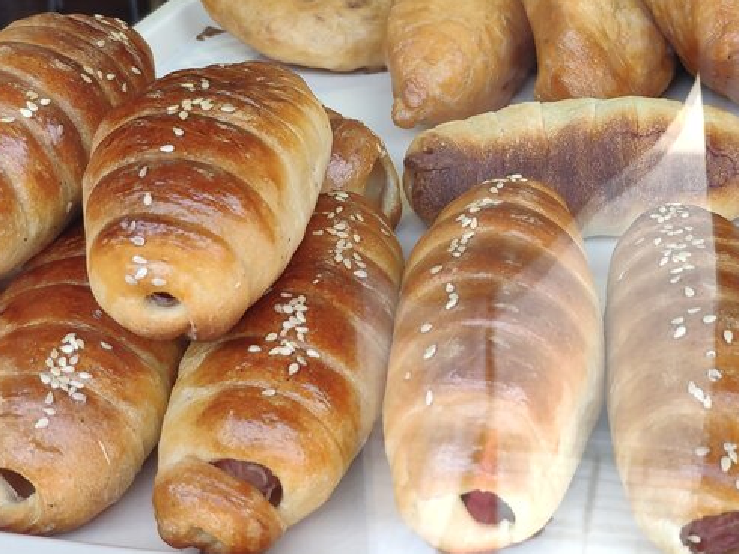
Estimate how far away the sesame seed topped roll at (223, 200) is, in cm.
35.1
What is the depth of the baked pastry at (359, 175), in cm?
47.1
